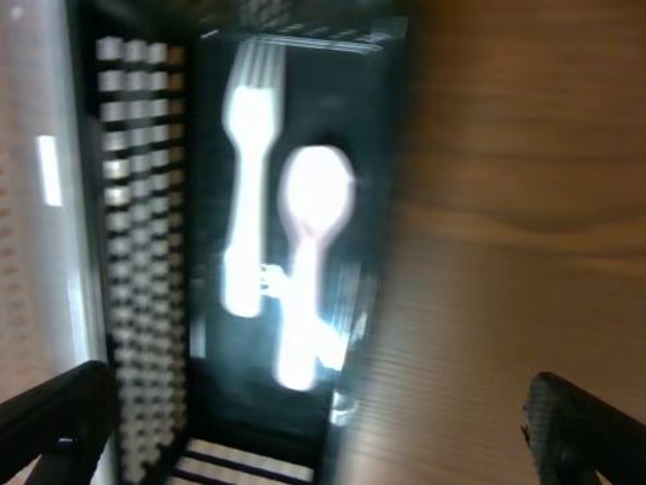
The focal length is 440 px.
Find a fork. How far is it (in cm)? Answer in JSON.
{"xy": [257, 78], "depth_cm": 22.8}
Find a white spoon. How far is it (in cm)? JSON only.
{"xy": [316, 186], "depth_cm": 23.8}
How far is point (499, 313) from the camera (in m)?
0.250
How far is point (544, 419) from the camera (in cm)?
8.8
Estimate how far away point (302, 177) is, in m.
0.237
